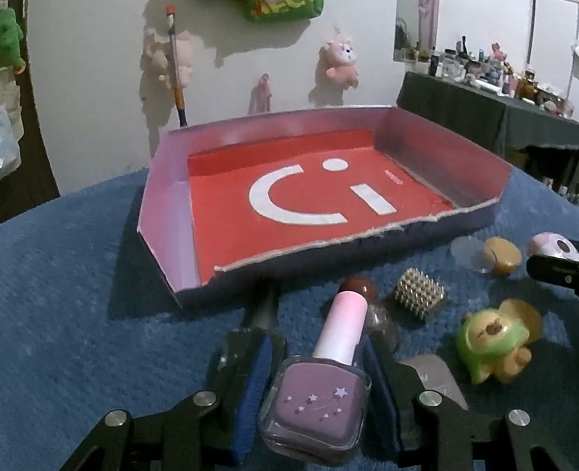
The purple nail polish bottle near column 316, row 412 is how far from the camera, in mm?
88mm
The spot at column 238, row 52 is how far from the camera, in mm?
1143mm
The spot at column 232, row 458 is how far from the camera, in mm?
58mm
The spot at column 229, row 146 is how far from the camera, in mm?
360mm
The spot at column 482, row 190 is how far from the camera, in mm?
277mm
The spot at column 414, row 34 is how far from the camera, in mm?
1285mm
